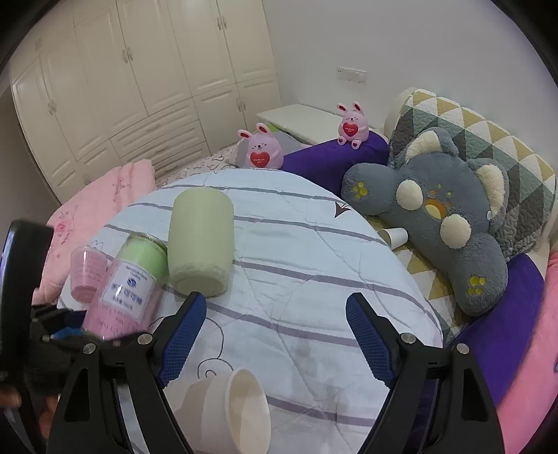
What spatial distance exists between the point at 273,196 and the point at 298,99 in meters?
1.64

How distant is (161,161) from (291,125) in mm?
1200

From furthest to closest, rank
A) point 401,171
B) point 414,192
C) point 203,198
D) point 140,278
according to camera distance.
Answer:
point 401,171, point 414,192, point 203,198, point 140,278

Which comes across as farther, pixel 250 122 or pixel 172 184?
pixel 250 122

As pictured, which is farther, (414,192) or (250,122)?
(250,122)

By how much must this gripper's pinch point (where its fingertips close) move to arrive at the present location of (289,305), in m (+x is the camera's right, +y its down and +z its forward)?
(0.012, 0.025, 0.068)

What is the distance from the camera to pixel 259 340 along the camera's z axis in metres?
0.18

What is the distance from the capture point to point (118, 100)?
1092 mm

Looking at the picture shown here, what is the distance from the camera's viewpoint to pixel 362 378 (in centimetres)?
13.8

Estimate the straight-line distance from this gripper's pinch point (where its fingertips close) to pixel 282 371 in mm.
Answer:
78

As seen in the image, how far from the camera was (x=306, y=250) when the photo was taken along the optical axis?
0.24 metres

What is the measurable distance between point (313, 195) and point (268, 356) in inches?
8.71

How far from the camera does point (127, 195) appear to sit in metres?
0.89

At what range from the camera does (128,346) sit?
0.209ft

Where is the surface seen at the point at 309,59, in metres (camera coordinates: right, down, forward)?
(0.236, -1.262, 1.098)

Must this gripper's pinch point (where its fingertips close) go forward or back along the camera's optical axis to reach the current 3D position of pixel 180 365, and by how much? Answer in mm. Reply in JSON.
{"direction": "back", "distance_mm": 53}

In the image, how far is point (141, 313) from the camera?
16.9cm

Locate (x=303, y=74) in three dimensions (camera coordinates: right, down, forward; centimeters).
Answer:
(21.0, -124.5, 126.8)

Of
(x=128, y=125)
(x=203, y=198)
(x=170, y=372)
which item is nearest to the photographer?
(x=170, y=372)

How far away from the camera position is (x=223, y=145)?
182.8 cm

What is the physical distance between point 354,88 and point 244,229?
1.20m

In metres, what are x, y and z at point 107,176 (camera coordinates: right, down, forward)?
(-1.092, -0.409, 1.040)

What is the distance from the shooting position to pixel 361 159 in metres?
0.66

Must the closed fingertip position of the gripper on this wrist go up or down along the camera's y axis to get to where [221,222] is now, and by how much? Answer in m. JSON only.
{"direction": "up", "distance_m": 0.054}

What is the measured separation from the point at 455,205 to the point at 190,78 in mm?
1904

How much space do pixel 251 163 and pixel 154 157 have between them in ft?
4.89

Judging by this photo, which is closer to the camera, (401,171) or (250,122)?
(401,171)
